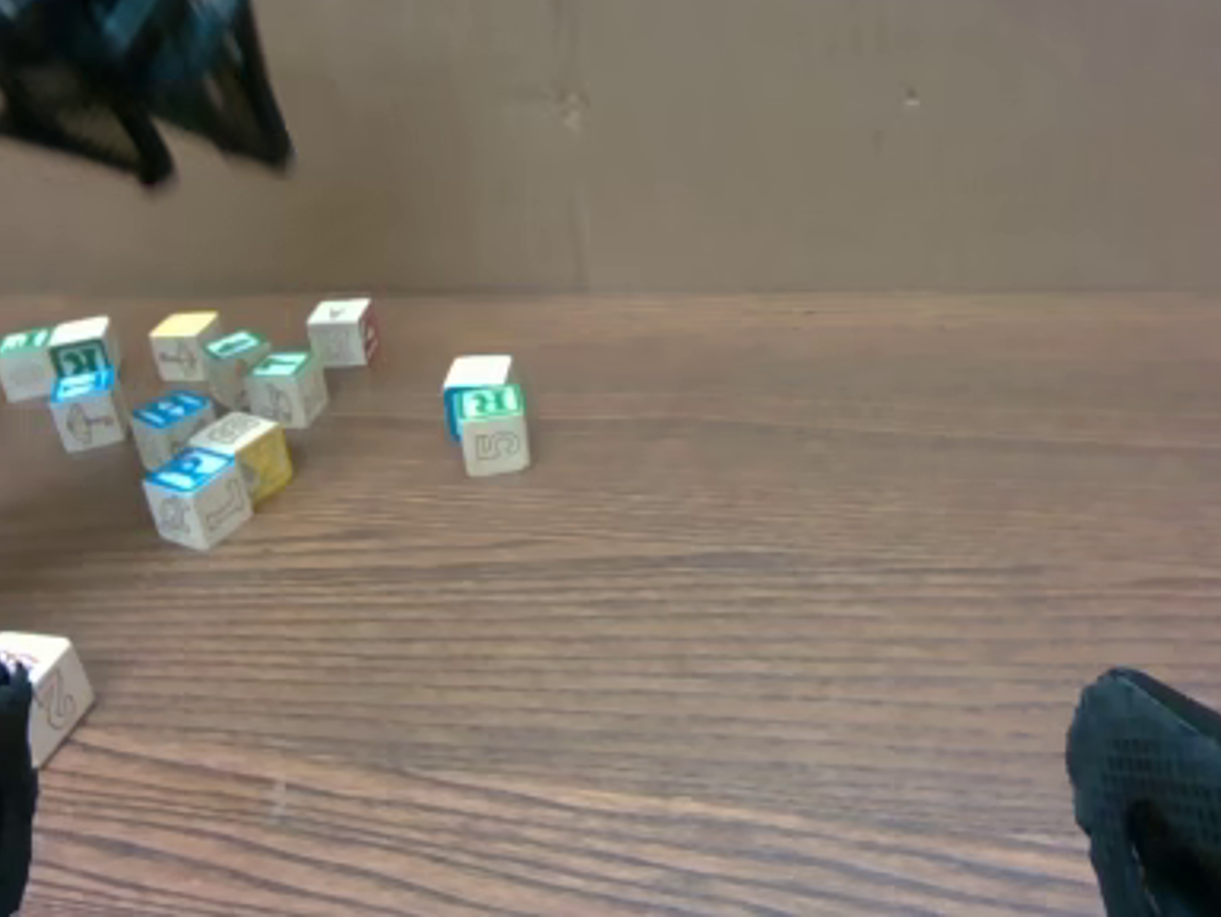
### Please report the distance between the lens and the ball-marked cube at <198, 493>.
Approximately 43.0 cm

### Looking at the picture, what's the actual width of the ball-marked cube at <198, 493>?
Approximately 3.9 cm

